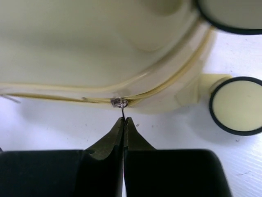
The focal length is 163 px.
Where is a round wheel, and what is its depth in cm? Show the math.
Pixel: (235, 106)
Endpoints: (235, 77), (235, 134)
Span in the image = 134 - 77 = 57 px
Physical span ≈ 5.3 cm
Depth = focal length * physical span / span in the image = 163 * 5.3 / 57 = 15.2 cm
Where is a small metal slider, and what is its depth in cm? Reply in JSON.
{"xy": [119, 102], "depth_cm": 14.2}
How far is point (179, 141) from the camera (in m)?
0.210
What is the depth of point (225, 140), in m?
0.187
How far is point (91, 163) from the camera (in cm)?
4.0
